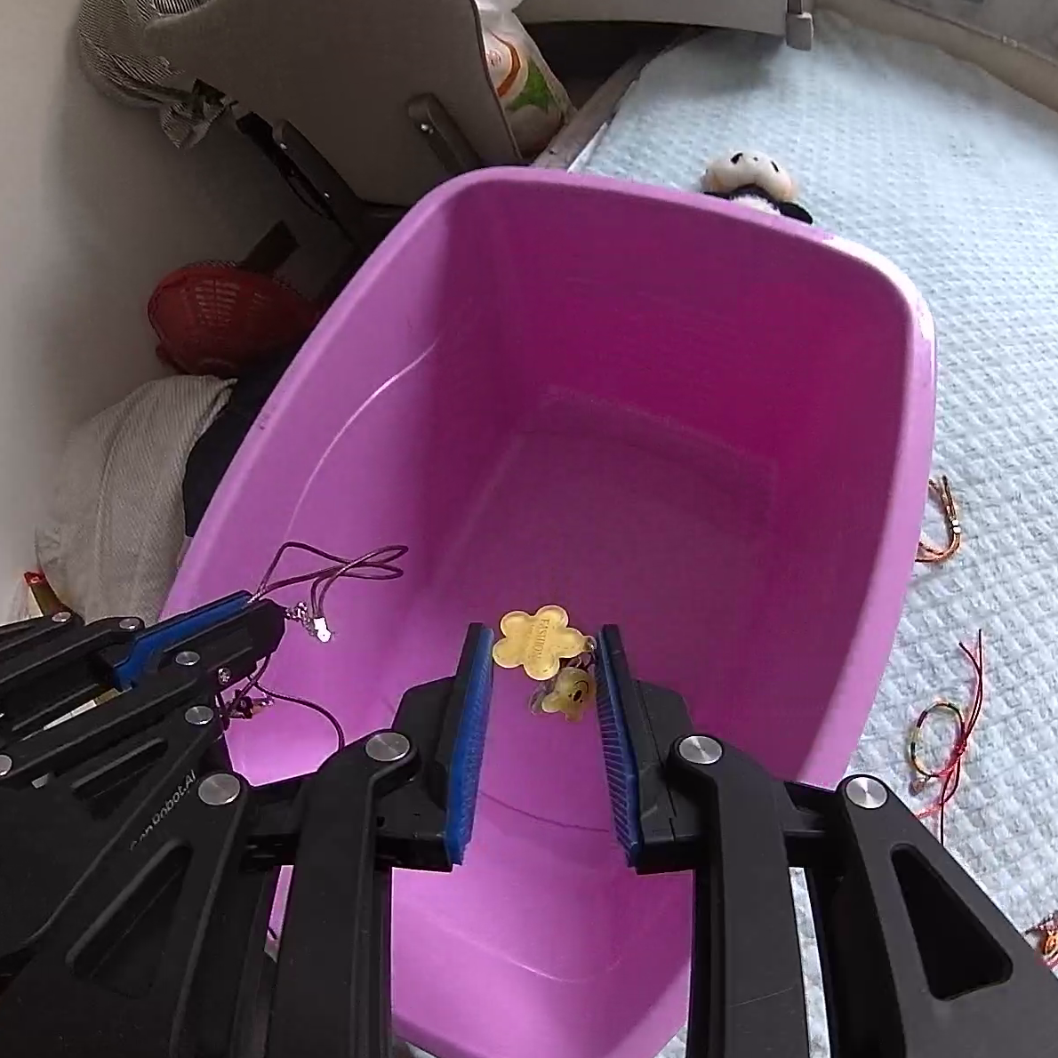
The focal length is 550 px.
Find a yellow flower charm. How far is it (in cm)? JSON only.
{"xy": [535, 641], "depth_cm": 12.2}
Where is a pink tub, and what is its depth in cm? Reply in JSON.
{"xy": [653, 412], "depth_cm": 36.9}
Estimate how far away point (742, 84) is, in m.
0.491
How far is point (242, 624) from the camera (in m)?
0.148
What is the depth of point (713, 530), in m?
0.346
